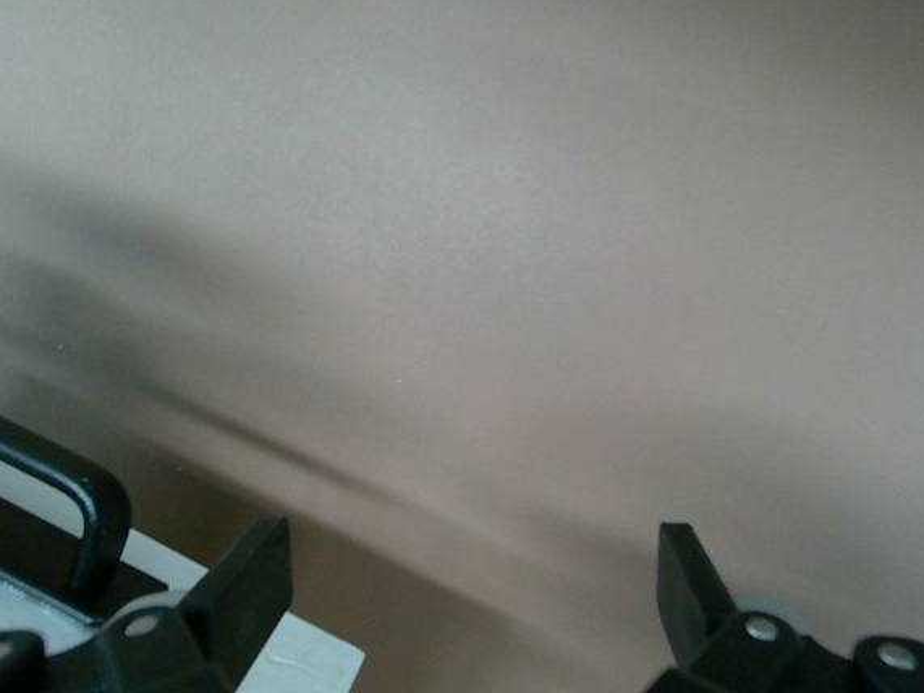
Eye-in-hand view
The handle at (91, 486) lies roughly 130 mm from the fingertips.
